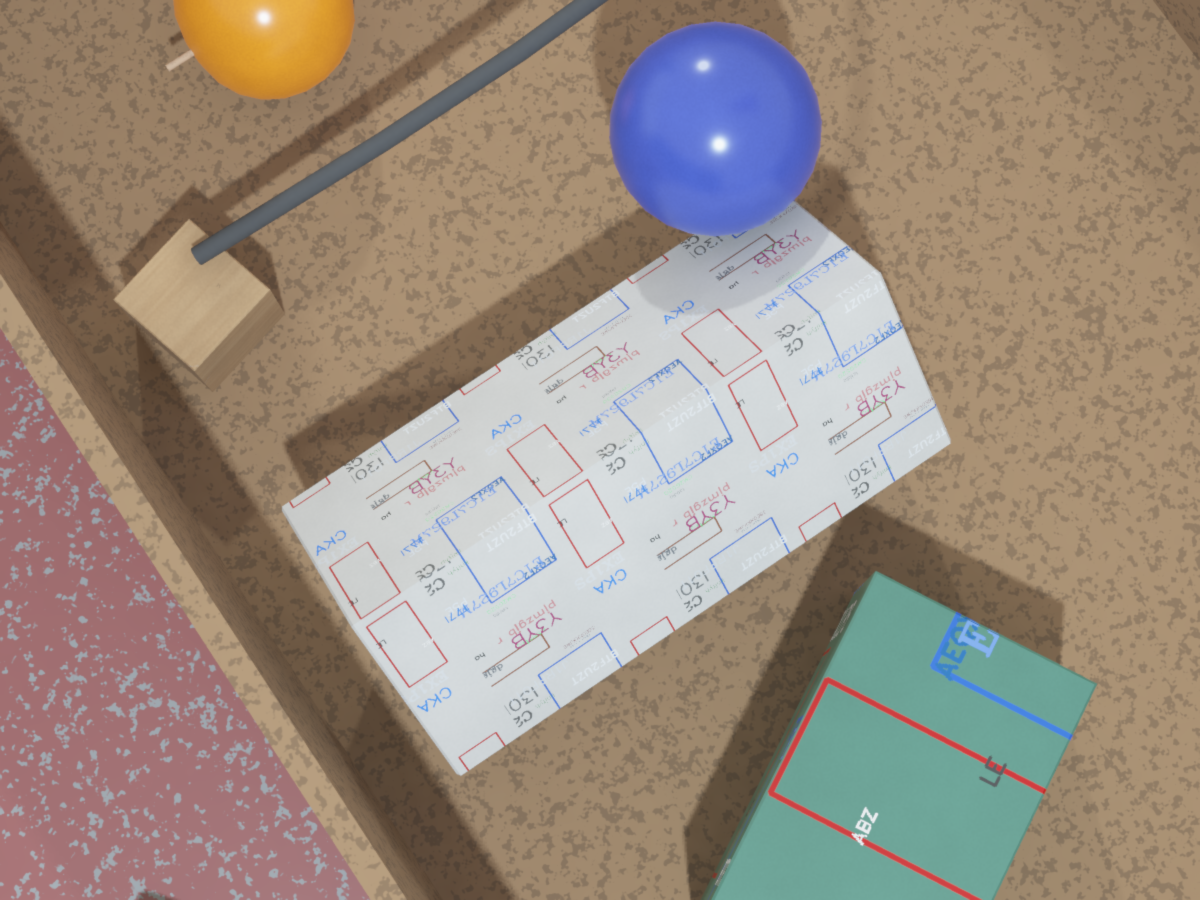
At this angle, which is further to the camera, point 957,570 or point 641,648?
point 957,570

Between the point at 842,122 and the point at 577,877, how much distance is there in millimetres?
278

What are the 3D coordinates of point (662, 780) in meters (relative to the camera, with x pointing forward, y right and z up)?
(0.766, 0.021, -0.111)

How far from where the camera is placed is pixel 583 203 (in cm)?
80.0

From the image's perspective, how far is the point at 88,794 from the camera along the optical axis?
769mm

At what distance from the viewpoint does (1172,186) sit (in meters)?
0.801

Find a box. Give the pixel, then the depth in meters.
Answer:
(619, 476), 0.687 meters

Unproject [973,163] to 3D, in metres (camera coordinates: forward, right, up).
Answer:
(0.802, 0.132, 0.101)

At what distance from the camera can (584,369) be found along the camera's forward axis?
71.4cm

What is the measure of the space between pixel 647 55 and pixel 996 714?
0.231 meters

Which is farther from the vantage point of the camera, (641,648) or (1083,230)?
(1083,230)

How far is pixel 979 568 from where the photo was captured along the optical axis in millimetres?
778

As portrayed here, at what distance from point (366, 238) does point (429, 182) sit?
0.030 meters

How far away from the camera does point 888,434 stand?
724 mm

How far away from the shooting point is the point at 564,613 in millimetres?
705

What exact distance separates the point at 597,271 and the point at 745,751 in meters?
0.174

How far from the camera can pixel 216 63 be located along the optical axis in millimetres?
763

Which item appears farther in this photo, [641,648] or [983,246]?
[983,246]

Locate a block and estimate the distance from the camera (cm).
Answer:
(200,307), 75.6 cm
